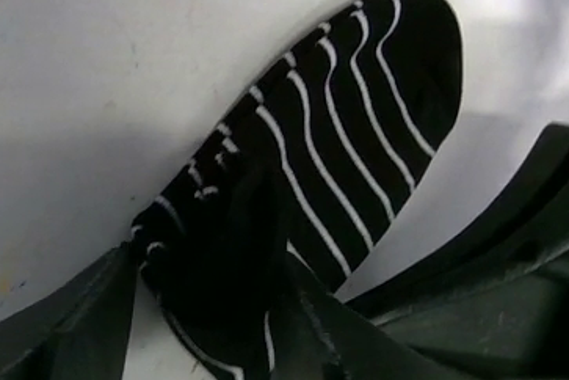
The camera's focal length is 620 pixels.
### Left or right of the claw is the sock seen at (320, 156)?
right

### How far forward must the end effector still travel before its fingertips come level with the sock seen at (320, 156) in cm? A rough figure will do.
3 centimeters

